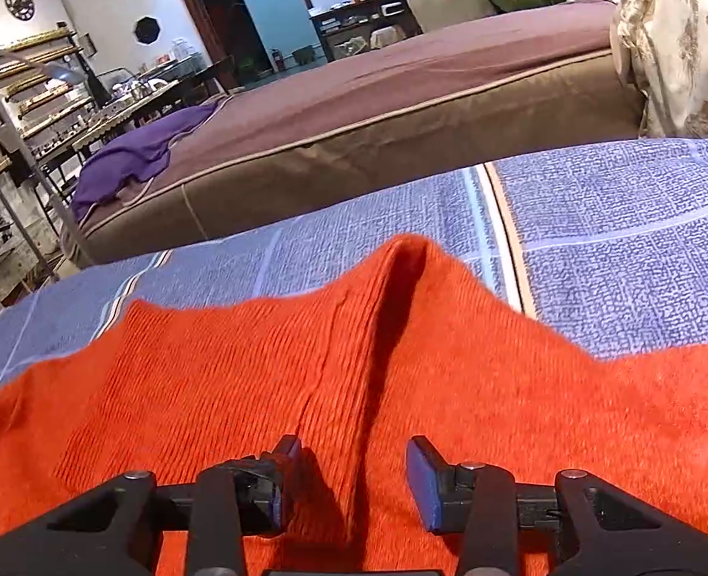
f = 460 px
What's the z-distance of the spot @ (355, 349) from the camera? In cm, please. Approximately 17.9 centimeters
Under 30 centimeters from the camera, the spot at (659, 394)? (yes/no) Yes
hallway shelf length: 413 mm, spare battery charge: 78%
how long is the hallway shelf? The hallway shelf is 413 mm long.
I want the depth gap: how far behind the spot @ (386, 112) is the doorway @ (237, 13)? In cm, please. Approximately 346.0 centimeters
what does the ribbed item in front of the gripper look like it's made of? It looks like a soft knit fabric, maybe wool or a similar yarn.
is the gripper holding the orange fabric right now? No, its jaws are open.
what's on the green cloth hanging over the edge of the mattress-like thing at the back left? The cloth draped there is purple, not green, and nothing is visibly sitting on it.
